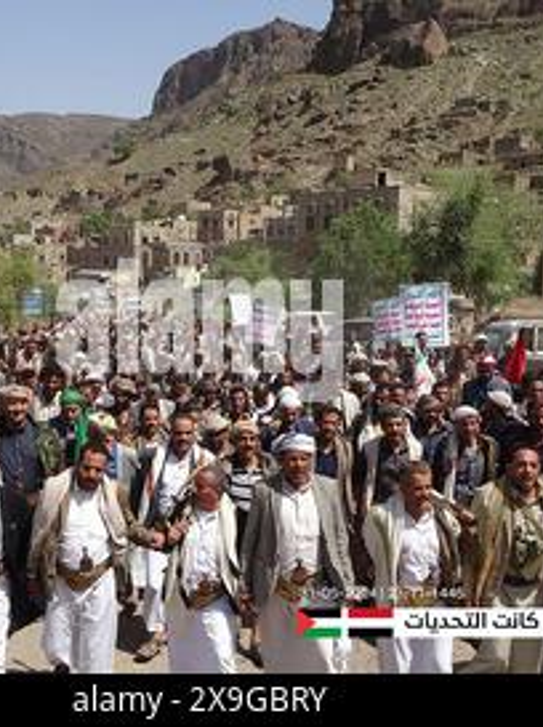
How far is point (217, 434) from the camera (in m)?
7.912
